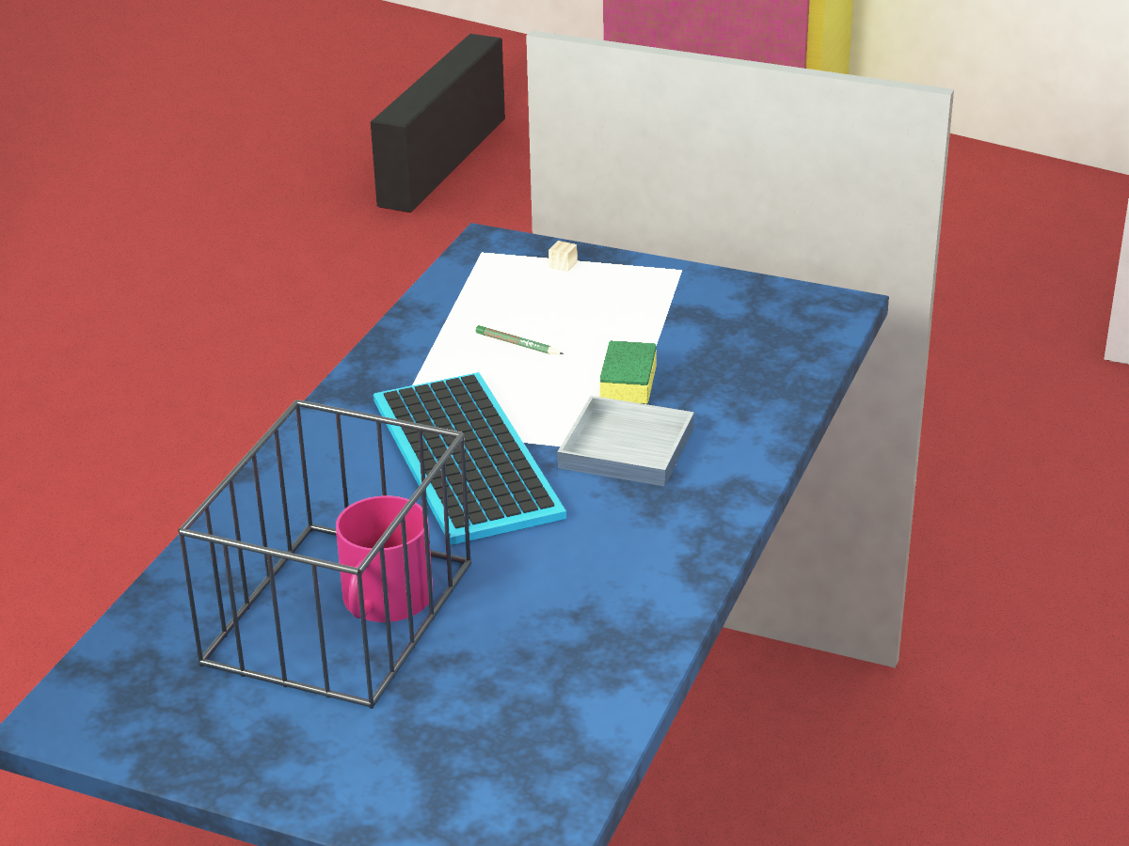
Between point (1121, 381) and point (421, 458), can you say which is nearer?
point (421, 458)

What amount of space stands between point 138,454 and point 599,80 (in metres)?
1.34

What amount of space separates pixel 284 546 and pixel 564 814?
0.50 meters

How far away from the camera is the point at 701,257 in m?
2.87

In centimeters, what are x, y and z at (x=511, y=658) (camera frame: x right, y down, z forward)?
(-5.2, 23.0, 193.7)

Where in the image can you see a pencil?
(516, 340)

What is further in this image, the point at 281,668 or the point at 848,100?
the point at 848,100

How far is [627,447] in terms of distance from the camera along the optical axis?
2.23 metres

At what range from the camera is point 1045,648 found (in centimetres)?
316.6

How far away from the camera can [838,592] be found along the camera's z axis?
10.159 feet

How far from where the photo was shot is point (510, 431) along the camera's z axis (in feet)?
7.37

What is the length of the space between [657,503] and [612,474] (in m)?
0.07

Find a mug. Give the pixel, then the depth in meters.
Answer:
(363, 535), 2.029 meters

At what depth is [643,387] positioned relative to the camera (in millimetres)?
2300

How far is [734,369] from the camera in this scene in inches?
93.46

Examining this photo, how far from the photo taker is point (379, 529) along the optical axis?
6.671ft

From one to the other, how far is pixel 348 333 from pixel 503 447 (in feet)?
6.10

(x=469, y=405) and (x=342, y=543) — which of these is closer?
(x=342, y=543)

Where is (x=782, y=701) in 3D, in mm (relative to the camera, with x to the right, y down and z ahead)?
(337, 431, 3070)
